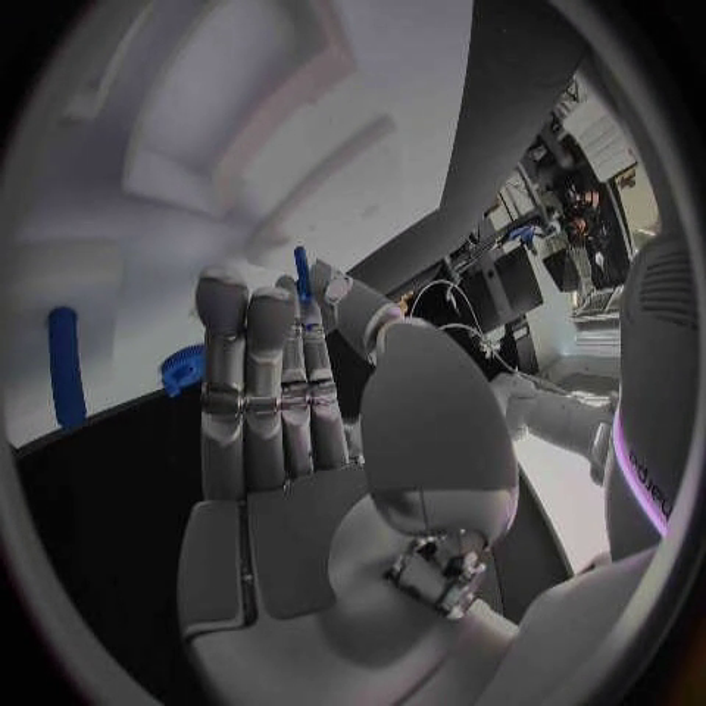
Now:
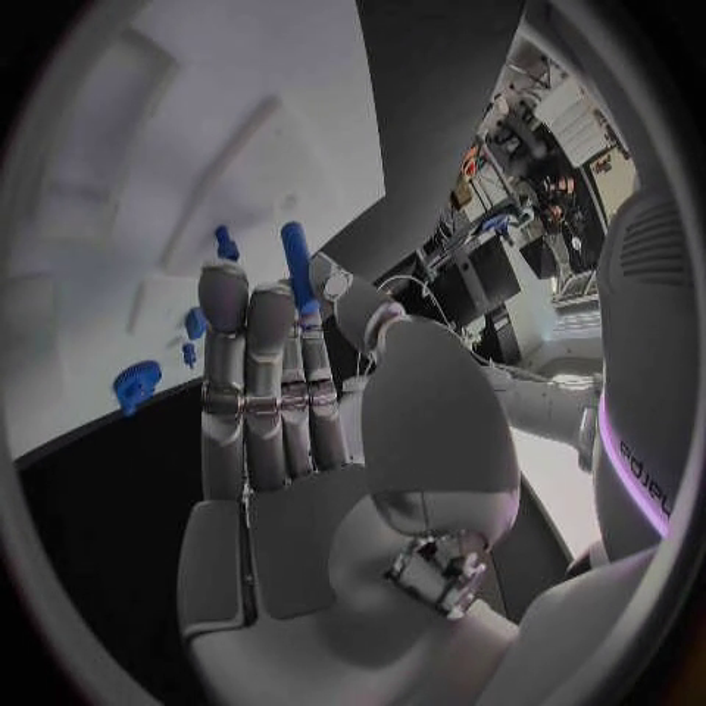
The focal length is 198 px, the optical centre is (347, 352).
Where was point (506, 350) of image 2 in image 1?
[524, 361]
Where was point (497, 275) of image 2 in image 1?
[521, 285]
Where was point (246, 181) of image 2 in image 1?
[343, 188]
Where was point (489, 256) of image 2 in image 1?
[513, 265]
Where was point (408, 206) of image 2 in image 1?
[452, 219]
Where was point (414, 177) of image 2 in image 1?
[463, 195]
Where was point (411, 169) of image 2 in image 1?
[463, 189]
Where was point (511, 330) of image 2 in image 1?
[529, 341]
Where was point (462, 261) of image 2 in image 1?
[487, 268]
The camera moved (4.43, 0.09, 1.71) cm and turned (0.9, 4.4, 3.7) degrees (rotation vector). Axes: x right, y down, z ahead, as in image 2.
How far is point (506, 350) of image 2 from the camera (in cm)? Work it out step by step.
Same point in image 1: (524, 361)
Lens distortion: too large to triangulate
Depth by eye ~ 267.5 cm
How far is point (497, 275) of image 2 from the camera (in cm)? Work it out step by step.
Same point in image 1: (521, 285)
Lens distortion: too large to triangulate
Depth by eye ~ 91.3 cm
